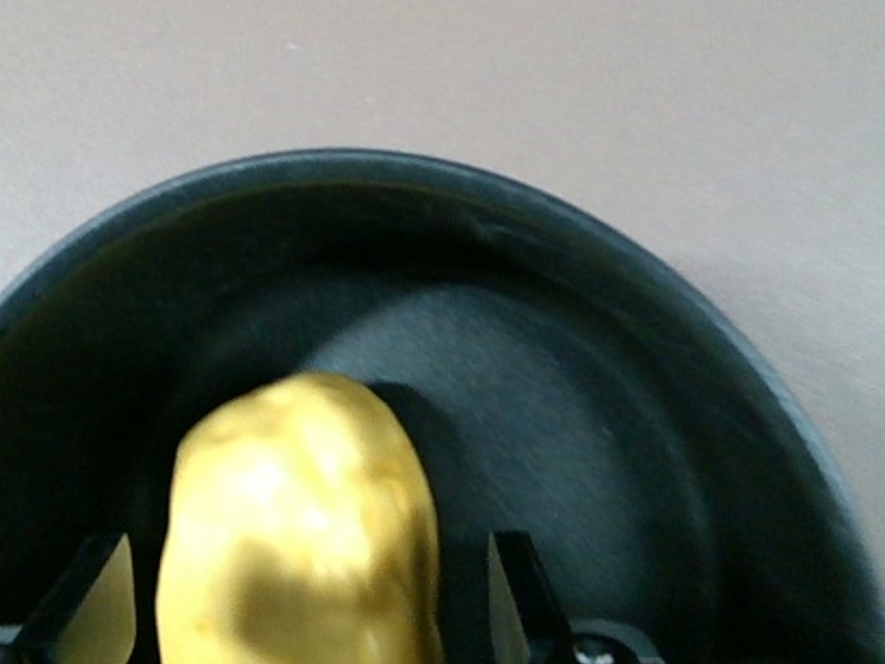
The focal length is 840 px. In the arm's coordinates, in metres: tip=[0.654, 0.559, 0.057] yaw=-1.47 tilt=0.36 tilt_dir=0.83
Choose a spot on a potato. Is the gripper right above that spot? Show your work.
Potato: at (299, 569)
Where the gripper would land: (317, 560)
Error right in the image: about -0.004 m
Error up in the image: about -0.003 m
Image right, in the arm's axes = (cos(yaw), sin(yaw)) = (cos(-1.47), sin(-1.47)) = (0.101, -0.995)
Image up, in the arm's axes = (-sin(yaw), cos(yaw)) = (0.995, 0.101)
Move = error right * image right + error up * image up = -0.004 * (0.101, -0.995) + (-0.003) * (0.995, 0.101) = (-0.003, 0.004) m
Target = tip + move = (0.654, 0.559) + (-0.003, 0.004) = (0.651, 0.563) m
Length of the move = sqrt((-0.003)^2 + 0.004^2) = 0.005 m
Lined up (within 0.02 m)? 0.005 < 0.02, so yes
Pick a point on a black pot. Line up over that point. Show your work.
Black pot: at (598, 366)
Where the gripper would land: (317, 560)
Error right in the image: about 0.057 m
Error up in the image: about 0.038 m
Image right, in the arm's axes = (cos(yaw), sin(yaw)) = (cos(-1.47), sin(-1.47)) = (0.101, -0.995)
Image up, in the arm's axes = (-sin(yaw), cos(yaw)) = (0.995, 0.101)
Move = error right * image right + error up * image up = 0.057 * (0.101, -0.995) + 0.038 * (0.995, 0.101) = (0.044, -0.053) m
Target = tip + move = (0.654, 0.559) + (0.044, -0.053) = (0.698, 0.506) m
Length of the move = sqrt(0.044^2 + (-0.053)^2) = 0.069 m
Lined up before moving (within 0.02 m)? 0.069 >= 0.02, so no
